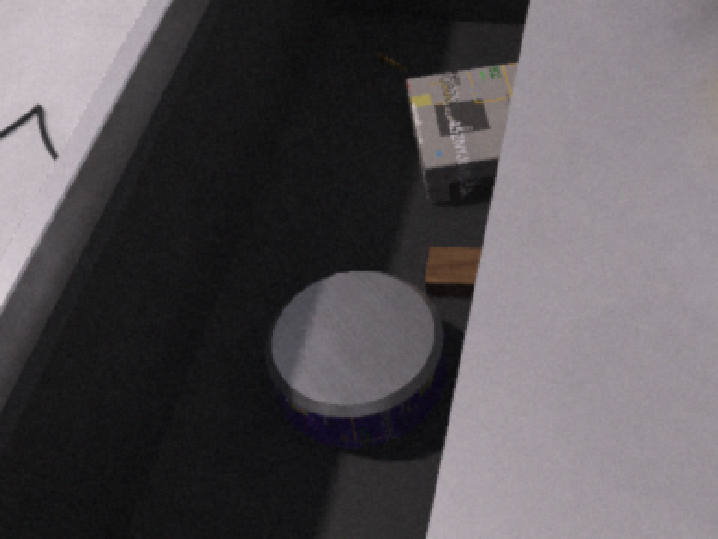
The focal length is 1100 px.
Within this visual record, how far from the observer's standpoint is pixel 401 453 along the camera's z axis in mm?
520

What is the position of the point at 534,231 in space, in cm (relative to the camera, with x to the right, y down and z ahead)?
(6.1, -1.3, 37.8)

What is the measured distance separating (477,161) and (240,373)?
0.169 meters

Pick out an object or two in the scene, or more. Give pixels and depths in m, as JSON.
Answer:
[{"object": "box", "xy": [460, 128], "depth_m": 0.613}]

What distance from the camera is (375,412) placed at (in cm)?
49.9

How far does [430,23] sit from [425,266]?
210 millimetres

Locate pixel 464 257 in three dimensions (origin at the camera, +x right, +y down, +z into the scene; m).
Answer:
(0.055, -0.006, 0.575)

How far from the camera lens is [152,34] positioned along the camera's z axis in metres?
0.501

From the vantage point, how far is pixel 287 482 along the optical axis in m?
0.518

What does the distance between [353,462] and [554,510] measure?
0.218 metres

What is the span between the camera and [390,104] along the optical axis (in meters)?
0.676

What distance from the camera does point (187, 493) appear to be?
0.521m

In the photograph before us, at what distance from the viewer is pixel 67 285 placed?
1.471 ft

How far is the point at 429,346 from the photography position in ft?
1.686
